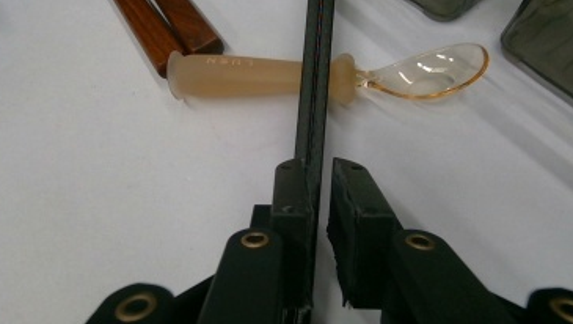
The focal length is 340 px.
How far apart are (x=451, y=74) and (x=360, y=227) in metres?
0.104

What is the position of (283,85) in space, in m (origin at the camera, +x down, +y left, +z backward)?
(-0.032, 0.001, -0.144)

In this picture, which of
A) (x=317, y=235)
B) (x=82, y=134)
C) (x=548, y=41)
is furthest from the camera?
(x=82, y=134)

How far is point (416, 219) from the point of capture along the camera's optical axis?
0.405 ft

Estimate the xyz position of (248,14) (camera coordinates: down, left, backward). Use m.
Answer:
(-0.076, 0.019, -0.175)

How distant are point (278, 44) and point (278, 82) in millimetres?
31

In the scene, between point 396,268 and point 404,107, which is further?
point 404,107

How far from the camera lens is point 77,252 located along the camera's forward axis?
5.11 inches

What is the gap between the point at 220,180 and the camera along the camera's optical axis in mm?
137

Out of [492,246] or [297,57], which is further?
[297,57]

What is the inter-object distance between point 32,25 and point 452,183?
23.0cm

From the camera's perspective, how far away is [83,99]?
0.162 metres

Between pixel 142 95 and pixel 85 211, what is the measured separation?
0.190 feet

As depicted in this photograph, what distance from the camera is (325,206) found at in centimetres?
11.5

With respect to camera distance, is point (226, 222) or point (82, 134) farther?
point (82, 134)

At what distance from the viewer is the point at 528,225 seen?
119 millimetres

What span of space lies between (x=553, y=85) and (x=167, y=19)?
178 millimetres

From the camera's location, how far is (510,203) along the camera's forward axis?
0.123 meters

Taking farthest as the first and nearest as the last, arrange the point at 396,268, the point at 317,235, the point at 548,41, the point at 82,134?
the point at 82,134
the point at 548,41
the point at 317,235
the point at 396,268

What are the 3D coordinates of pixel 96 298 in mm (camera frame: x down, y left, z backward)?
(49, 69, -122)

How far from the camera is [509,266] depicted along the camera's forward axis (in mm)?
114

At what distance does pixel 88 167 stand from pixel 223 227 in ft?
0.222

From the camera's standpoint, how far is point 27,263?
0.426 ft
